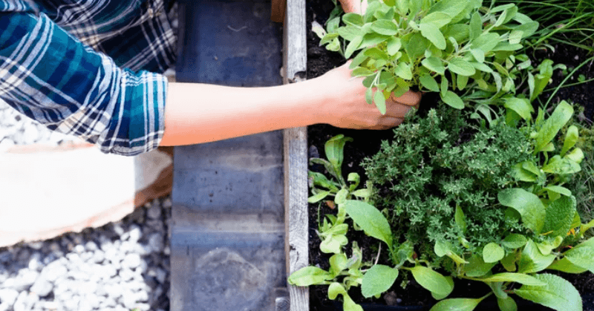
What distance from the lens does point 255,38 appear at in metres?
1.42

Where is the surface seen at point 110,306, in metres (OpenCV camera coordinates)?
(-0.52, 0.42, 1.41)

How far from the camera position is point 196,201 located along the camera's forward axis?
1.32 metres

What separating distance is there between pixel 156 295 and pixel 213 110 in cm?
73

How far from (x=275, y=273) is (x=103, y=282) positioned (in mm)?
519

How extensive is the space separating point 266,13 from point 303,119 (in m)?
0.58

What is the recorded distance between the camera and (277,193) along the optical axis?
1.33m

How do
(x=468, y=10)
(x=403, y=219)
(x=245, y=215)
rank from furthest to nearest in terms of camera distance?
(x=245, y=215) → (x=403, y=219) → (x=468, y=10)

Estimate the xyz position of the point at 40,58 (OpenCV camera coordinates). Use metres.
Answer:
(-0.40, -0.15, 0.79)

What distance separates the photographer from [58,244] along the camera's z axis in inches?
57.3

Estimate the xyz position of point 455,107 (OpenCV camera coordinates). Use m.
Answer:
(0.28, -0.09, 0.91)

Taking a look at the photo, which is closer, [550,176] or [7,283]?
[550,176]

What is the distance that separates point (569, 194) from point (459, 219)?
0.64 ft

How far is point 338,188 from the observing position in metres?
1.03

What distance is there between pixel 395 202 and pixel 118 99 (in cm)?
53

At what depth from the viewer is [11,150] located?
1.48m

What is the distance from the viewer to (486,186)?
86 cm

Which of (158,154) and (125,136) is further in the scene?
(158,154)

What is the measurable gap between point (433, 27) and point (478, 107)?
12.9 inches

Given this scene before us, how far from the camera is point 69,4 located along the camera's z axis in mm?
941

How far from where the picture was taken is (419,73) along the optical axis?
87cm

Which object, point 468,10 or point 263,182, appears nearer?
point 468,10

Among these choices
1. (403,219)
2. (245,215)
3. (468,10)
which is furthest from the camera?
(245,215)
